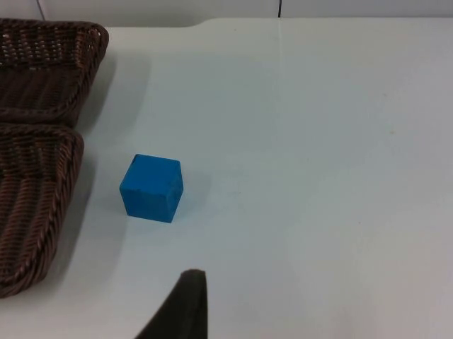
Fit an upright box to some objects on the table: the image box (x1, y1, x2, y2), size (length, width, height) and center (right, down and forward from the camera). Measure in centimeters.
1. blue cube: [120, 155, 183, 222]; [5.3, 5.0, 5.0]; [-7.6, 2.3, 46.3] cm

